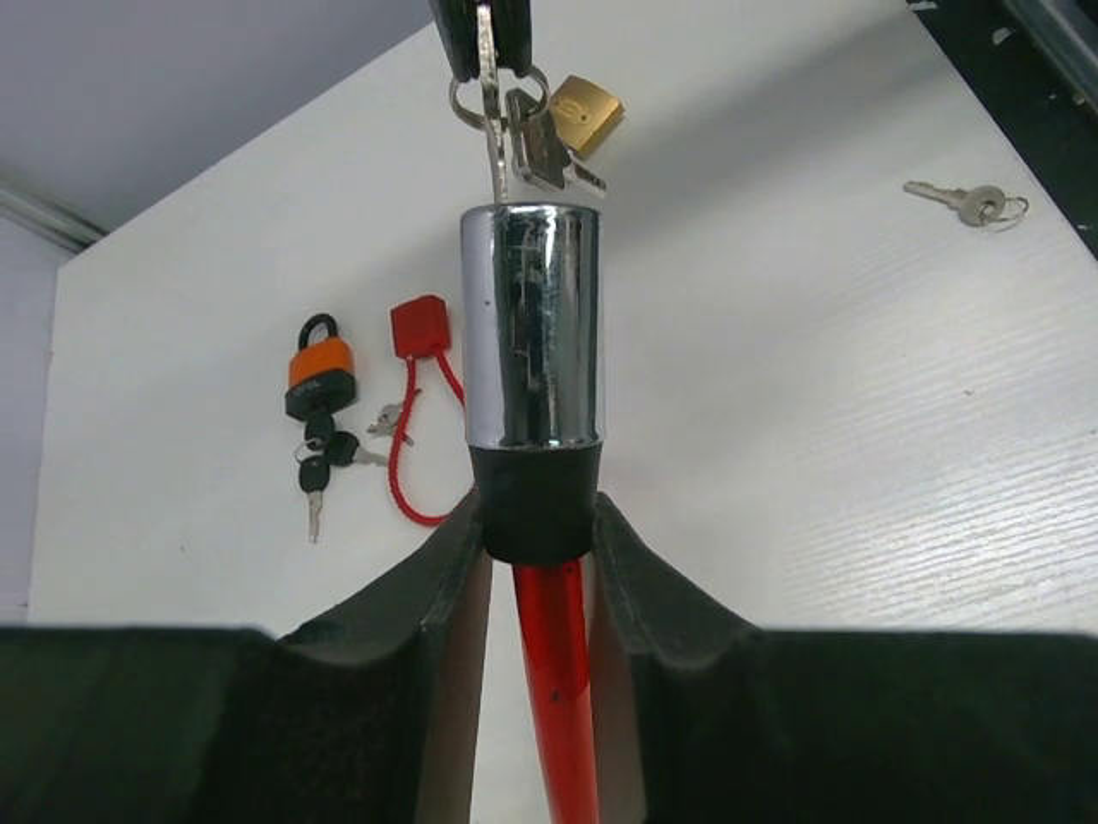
If this photo were printed as a transparency, would the orange-and-black padlock appear on the right or left when viewed face-up?
1) right
2) left
2
An arrow drawn on the photo from the chrome cylinder at (532,344) to the orange-and-black padlock points which way horizontally, left or right?
1) left
2) right
1
In the camera image, which one lacks the other on its right side: the chrome cylinder at (532,344) or the small silver key at (982,205)?
1) the chrome cylinder
2) the small silver key
2
Starting at the middle of the photo, does the path to the small silver key at (982,205) head away from or towards the right border?
1) away from
2) towards
2
